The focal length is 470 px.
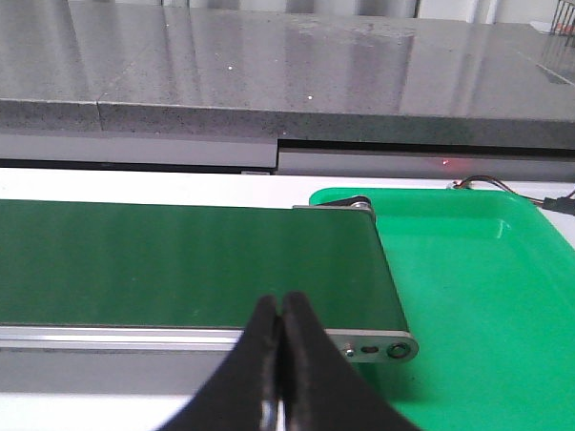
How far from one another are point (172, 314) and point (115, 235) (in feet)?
0.351

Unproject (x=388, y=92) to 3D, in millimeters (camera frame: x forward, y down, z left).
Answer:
(657, -173, -141)

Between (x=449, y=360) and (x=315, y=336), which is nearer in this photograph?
(x=315, y=336)

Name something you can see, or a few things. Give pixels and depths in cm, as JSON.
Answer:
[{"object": "green tray", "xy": [484, 290], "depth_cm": 46.2}]

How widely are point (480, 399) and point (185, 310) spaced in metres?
0.228

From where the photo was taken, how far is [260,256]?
15.11 inches

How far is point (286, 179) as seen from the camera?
0.617m

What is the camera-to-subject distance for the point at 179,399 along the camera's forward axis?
0.353 m

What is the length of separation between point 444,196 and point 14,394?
457mm

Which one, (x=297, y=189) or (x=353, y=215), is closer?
(x=353, y=215)

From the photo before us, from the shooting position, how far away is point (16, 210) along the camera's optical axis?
0.415 m

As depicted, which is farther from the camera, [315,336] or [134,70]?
[134,70]

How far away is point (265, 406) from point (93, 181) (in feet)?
1.869

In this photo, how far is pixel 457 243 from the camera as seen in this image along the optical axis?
1.727 feet

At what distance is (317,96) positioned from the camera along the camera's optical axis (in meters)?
0.627

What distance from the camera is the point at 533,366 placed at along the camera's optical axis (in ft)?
1.267

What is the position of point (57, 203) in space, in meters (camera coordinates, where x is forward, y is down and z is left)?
(0.426, -0.011, 0.209)

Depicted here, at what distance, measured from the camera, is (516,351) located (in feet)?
1.307
